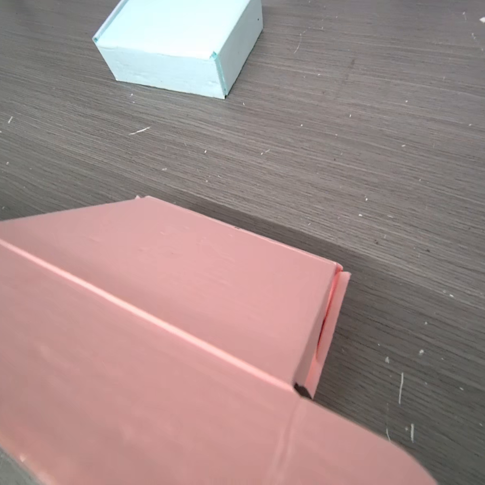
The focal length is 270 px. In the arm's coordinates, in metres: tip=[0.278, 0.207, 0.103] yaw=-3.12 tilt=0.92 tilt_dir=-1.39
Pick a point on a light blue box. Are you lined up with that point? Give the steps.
Light blue box: pixel (169, 44)
Where the gripper would land, going straight down: (283, 391)
Error right in the image ~ -0.090 m
Error up in the image ~ 0.283 m
Image right, in the arm's axes = (cos(yaw), sin(yaw)) = (cos(-3.12), sin(-3.12)) = (-1.000, -0.022)
Image up, in the arm's axes = (-sin(yaw), cos(yaw)) = (0.022, -1.000)
Move = error right * image right + error up * image up = -0.090 * (-1.000, -0.022) + 0.283 * (0.022, -1.000) = (0.096, -0.281) m
Target = tip + move = (0.278, 0.207) + (0.096, -0.281) = (0.374, -0.074) m
Distance to move = sqrt(0.096**2 + (-0.281)**2) = 0.297 m
Lined up (within 0.02 m)? 0.297 >= 0.02, so no
